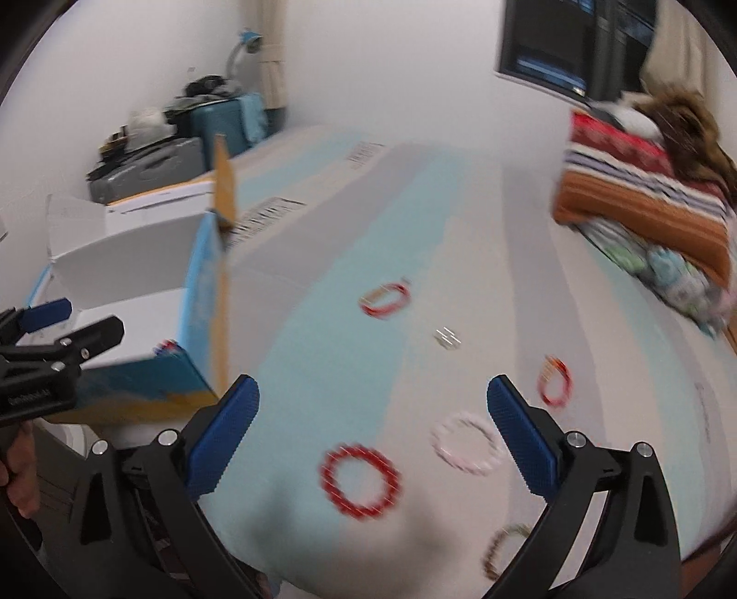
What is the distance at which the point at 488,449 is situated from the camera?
248 mm

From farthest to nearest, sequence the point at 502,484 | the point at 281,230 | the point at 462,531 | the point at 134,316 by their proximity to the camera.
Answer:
1. the point at 281,230
2. the point at 134,316
3. the point at 502,484
4. the point at 462,531

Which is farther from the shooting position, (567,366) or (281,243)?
(281,243)

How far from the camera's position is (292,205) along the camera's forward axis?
24.60 inches

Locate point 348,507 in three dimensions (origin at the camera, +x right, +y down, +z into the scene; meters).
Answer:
(-0.025, 0.182, 0.202)

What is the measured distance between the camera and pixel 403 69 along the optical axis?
2.952 feet

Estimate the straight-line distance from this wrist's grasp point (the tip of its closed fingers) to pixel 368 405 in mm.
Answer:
169

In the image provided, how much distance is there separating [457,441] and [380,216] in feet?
1.606

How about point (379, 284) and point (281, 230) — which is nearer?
point (379, 284)

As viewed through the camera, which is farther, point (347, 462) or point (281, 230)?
point (281, 230)

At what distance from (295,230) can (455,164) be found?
28.84 inches

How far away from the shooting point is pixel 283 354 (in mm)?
317

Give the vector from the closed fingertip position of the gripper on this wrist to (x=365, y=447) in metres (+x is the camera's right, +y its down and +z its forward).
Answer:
(-0.012, 0.105, 0.118)

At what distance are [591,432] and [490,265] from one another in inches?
13.83

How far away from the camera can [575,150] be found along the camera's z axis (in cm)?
64.2

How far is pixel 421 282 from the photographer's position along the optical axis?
44.0cm

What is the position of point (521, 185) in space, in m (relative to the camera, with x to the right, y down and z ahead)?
(0.534, -0.423, 0.888)

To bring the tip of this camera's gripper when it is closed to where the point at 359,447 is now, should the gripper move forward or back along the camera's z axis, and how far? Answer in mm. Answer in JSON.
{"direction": "forward", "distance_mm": 118}

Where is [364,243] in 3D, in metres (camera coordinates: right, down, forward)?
(-0.022, -0.106, 0.516)

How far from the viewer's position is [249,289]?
1.278 feet

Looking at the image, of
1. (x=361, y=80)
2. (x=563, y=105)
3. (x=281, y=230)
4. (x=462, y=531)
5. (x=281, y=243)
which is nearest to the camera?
(x=462, y=531)

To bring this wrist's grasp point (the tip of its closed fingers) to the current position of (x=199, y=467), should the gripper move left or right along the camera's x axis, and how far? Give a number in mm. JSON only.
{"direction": "left", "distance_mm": 50}

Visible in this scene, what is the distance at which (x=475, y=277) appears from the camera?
470mm

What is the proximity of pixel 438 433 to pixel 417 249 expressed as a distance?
34.9cm

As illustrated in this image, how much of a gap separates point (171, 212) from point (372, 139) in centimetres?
87.8

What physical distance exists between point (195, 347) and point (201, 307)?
5.4 centimetres

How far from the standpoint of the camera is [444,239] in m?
0.562
